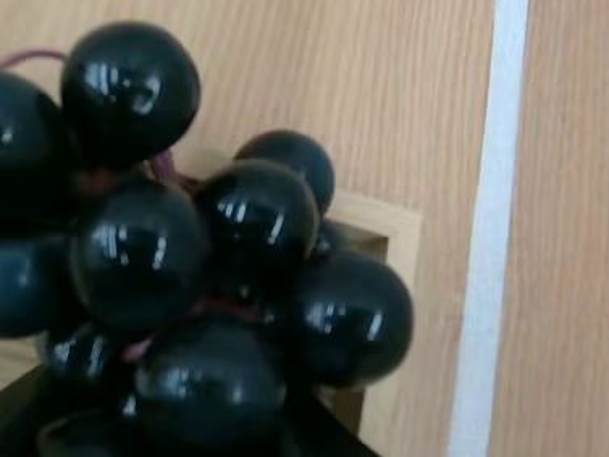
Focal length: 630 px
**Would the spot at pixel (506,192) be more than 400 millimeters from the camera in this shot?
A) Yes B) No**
B

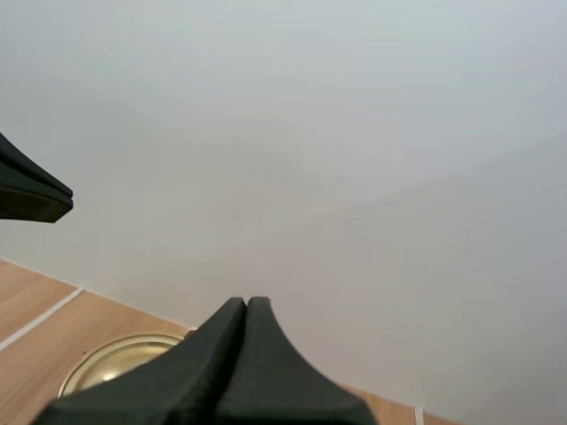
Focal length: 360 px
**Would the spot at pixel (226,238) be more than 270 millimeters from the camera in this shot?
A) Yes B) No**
A

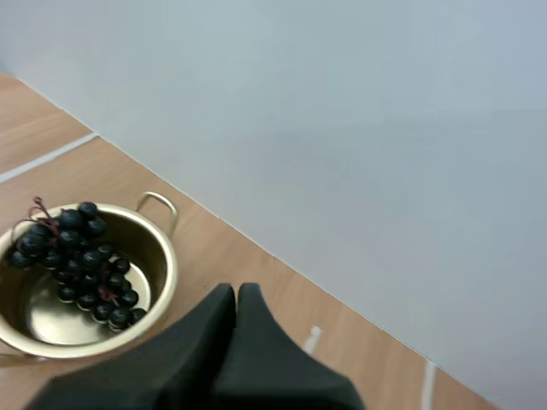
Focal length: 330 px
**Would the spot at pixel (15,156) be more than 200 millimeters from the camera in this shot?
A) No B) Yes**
B

